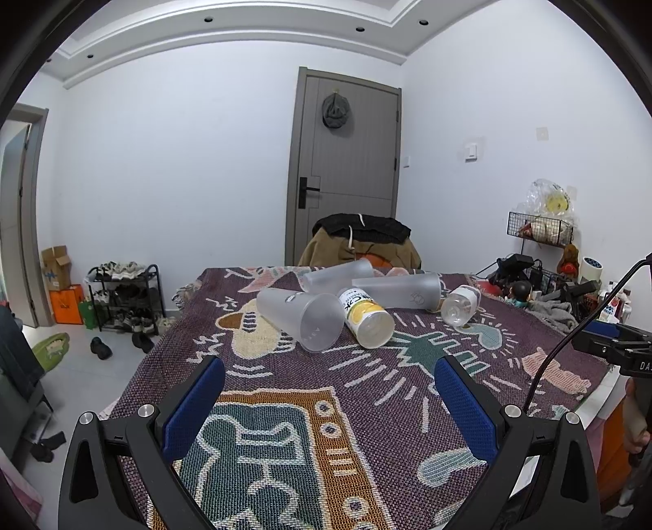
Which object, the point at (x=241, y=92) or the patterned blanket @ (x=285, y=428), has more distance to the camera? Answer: The point at (x=241, y=92).
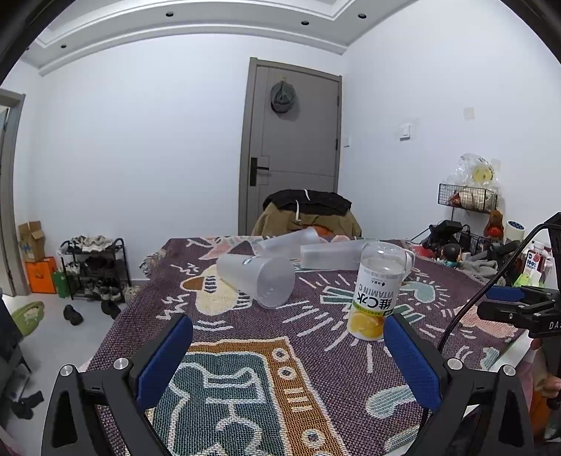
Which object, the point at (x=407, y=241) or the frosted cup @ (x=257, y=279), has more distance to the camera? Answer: The point at (x=407, y=241).
